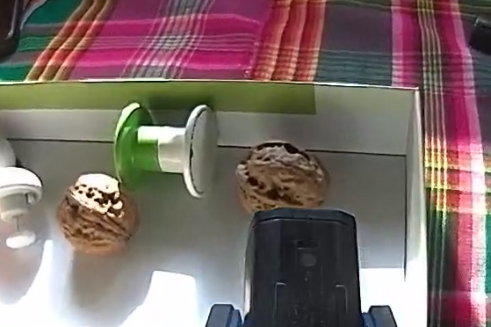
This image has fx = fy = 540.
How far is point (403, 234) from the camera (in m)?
0.189
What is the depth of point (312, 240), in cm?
12.2
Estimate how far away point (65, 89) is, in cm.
20.8
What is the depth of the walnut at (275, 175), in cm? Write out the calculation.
True size ≈ 3.1 cm
Opposite edges: (236, 179), (326, 172)
Apparent size = √((326 - 236)² + (179 - 172)²) = 90 px
Distance = focal length × true size / apparent size = 540 × 3.1 / 90 = 18.6 cm
